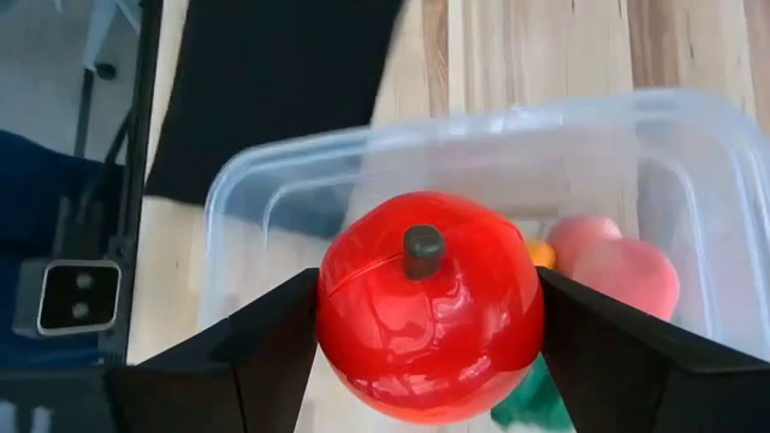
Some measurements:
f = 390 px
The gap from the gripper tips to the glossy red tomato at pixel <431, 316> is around 3.0 centimeters.
